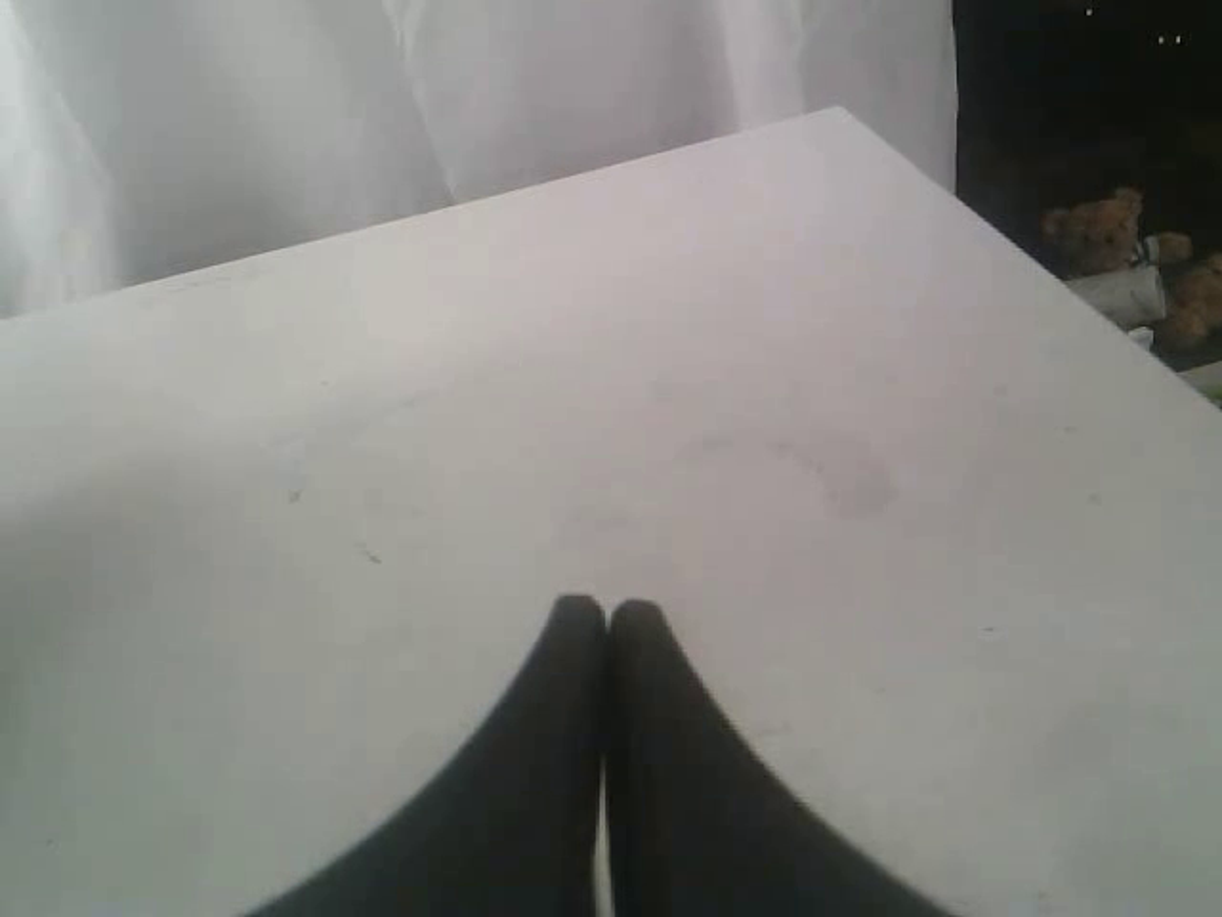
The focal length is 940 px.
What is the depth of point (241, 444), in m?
0.490
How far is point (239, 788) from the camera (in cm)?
31.9
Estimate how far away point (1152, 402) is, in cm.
37.9
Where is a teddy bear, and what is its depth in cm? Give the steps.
Location: (1096, 239)
Edge pixels: (1111, 197), (1121, 269)
Size in the image = sqrt((1121 - 1111)**2 + (269 - 197)**2) = 73 px
Physical size ~ 11.3 cm
Distance = focal length * physical size / size in the image = 940 * 11.3 / 73 = 145.5 cm
